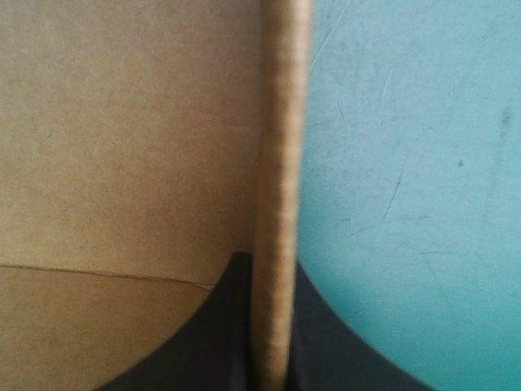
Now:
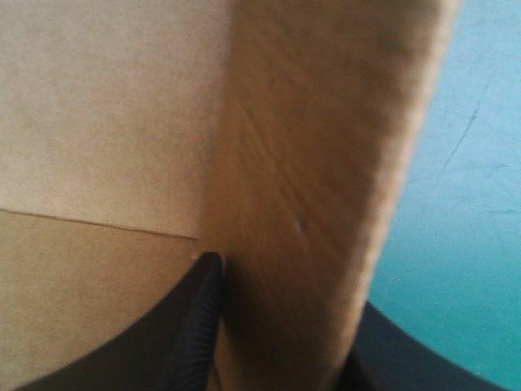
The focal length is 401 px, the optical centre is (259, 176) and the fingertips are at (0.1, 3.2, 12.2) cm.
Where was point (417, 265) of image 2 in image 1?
[373, 299]
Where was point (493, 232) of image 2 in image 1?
[427, 269]
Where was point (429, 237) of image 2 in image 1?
[379, 274]
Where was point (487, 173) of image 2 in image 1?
[415, 223]
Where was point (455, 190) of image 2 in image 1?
[394, 236]
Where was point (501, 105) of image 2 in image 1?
[417, 173]
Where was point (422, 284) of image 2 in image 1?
[379, 315]
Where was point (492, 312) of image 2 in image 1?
[437, 338]
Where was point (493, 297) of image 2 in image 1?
[436, 324]
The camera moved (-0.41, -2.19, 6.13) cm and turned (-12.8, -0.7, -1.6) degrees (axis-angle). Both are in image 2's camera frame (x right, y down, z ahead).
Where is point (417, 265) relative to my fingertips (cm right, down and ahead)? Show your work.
Match in image 1: (373, 299)
Lens distortion: small
Without the rotation = (373, 299) rotated by (12.8, 0.7, 1.6) degrees = (371, 209)
Shift in y = 209 - 265 = -56 px
Pixels from centre = 209 - 176 = 33 px
Depth = (focal length * move down - pixels from centre * move ahead) / shift = (401 * (-2.19) - 33 * 6.13) / (-56) = (-878.19 - 202.29) / (-56) = -1080.48 / (-56) = 19.3 cm
Right of the camera = (x - centre x) * depth / focal length = (417 - 259) * 19.3 / 401 = 7.6 cm
Down from the camera = (y - centre y) * depth / focal length = (265 - 176) * 19.3 / 401 = 4.3 cm
From the fingertips = (right, down, depth) - fingertips = (7.6, 4.3, 19.3) - (0.1, 3.2, 12.2) = (7.5, 1.1, 7.1) cm
Between the fingers? no
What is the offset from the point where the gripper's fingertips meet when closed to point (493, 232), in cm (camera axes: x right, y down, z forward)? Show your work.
Match in image 1: (427, 269)
Lens distortion: small
Without the rotation = (427, 269) rotated by (12.8, 0.7, 1.6) degrees = (427, 183)
Shift in x = 427 - 493 = -66 px
Pixels from centre = 427 - 259 = 168 px
Depth = (focal length * move right - pixels from centre * move ahead) / shift = (401 * (-0.41) - 168 * 6.13) / (-66) = (-164.41 - 1029.84) / (-66) = -1194.25 / (-66) = 18.1 cm
Right of the camera = (x - centre x) * depth / focal length = (493 - 259) * 18.1 / 401 = 10.6 cm
Down from the camera = (y - centre y) * depth / focal length = (232 - 176) * 18.1 / 401 = 2.5 cm
From the fingertips = (right, down, depth) - fingertips = (10.6, 2.5, 18.1) - (0.1, 3.2, 12.2) = (10.5, -0.7, 5.9) cm
Between the fingers? no
